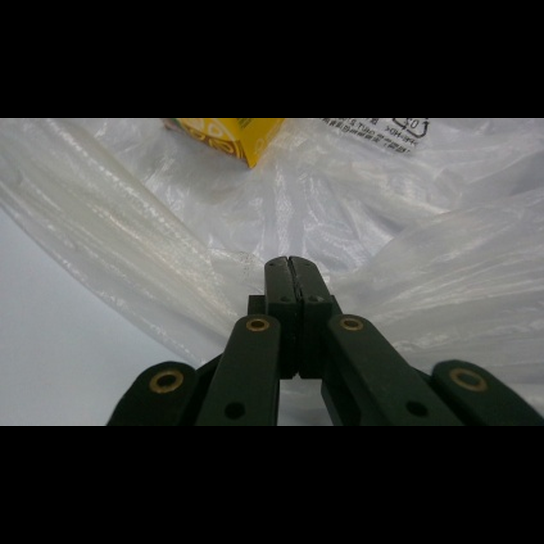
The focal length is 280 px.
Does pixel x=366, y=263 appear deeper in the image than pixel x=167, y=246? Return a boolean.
False
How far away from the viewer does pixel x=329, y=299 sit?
78 mm
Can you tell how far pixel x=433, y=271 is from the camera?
88 mm
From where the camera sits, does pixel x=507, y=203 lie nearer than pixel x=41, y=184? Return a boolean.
True
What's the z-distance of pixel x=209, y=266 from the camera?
106 mm
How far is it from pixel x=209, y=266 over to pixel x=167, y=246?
27 mm
